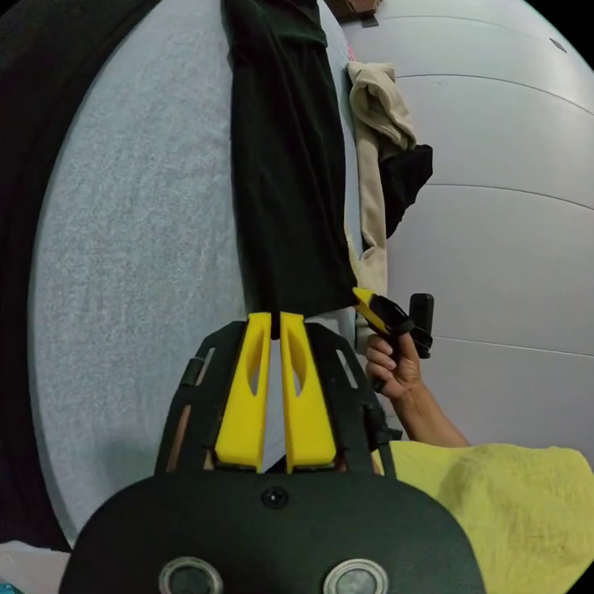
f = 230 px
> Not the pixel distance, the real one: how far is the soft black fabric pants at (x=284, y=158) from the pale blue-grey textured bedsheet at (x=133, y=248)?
It's about 0.176 m.
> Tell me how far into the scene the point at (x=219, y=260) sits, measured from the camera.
That's 0.162 m.
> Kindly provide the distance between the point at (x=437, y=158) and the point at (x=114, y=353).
roughly 1.016 m
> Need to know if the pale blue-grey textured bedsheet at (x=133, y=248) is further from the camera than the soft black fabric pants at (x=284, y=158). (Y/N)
N
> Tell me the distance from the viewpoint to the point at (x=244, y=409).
The point at (x=244, y=409) sits about 0.069 m away.
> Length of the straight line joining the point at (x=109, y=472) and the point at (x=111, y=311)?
Around 0.101 m, point to point.
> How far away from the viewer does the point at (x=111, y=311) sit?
The depth is 0.095 m.
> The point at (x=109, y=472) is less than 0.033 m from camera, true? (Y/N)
N
